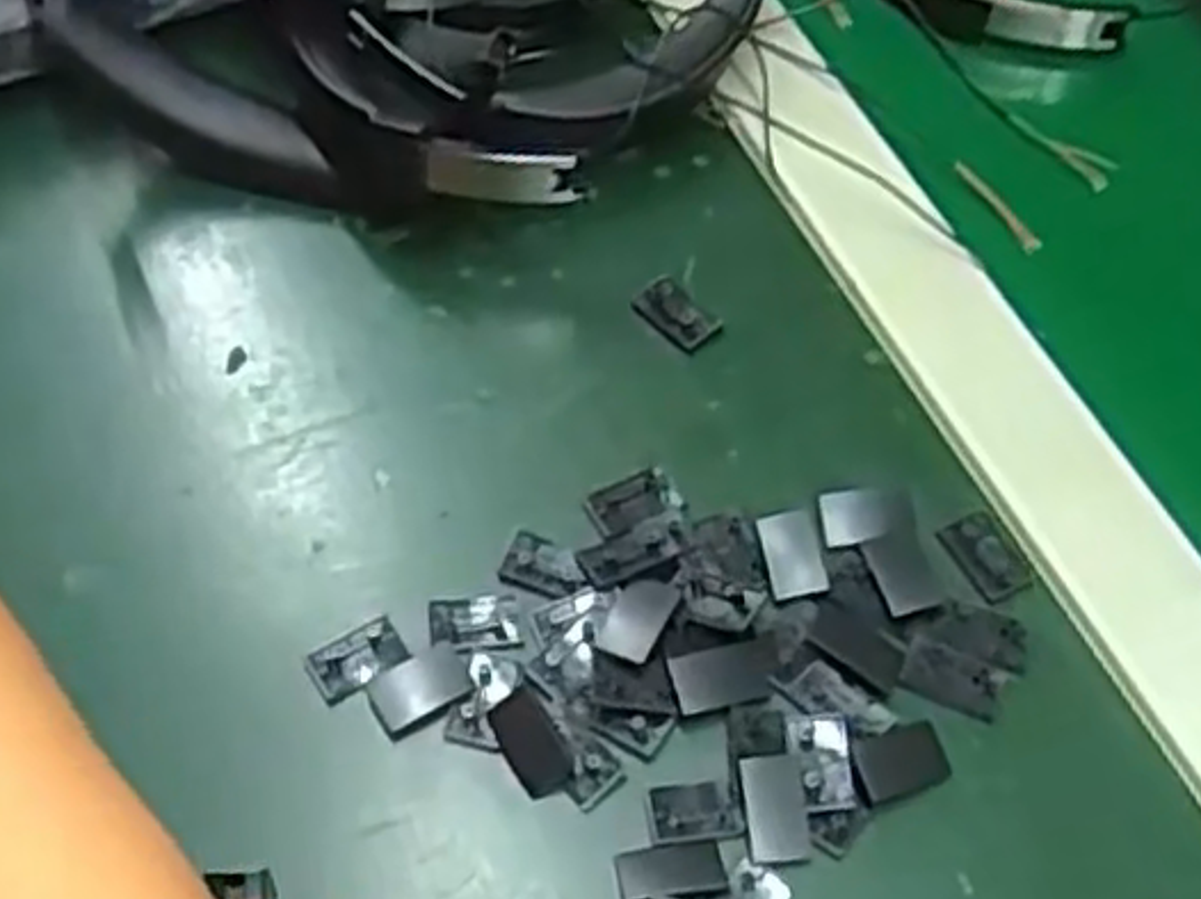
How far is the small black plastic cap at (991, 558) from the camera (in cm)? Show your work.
Edges: (958, 519), (1017, 596)
Physical size ≈ 2.7 cm
Apparent size = sqrt((1017 - 958)^2 + (596 - 519)^2) = 97 px
Focal length ≈ 1460 px
Distance from the camera = focal length * physical size / apparent size = 1460 * 2.7 / 97 = 40.6 cm
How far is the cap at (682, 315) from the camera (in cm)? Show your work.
Edges: (646, 286), (706, 346)
Physical size ≈ 2.6 cm
Apparent size = sqrt((706 - 646)^2 + (346 - 286)^2) = 85 px
Distance from the camera = focal length * physical size / apparent size = 1460 * 2.6 / 85 = 44.7 cm
